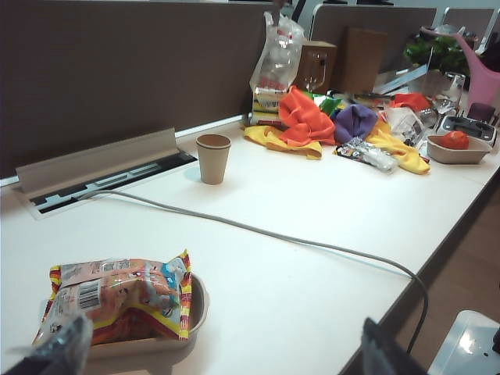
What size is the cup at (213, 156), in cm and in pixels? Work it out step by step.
Real size ≈ 11.4 cm
Edges: (213, 134), (213, 184)
Apparent size = 184 − 134 = 50 px
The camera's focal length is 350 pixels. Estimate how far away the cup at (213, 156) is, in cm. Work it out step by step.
Distance from the camera = focal length × real size ÷ apparent size = 350 × 11.4 ÷ 50 = 79.8 cm
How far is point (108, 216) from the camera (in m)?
0.678
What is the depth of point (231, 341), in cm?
47.8
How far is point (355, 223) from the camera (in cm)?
73.9
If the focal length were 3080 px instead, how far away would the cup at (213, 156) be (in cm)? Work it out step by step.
Distance from the camera = focal length × real size ÷ apparent size = 3080 × 11.4 ÷ 50 = 702.2 cm
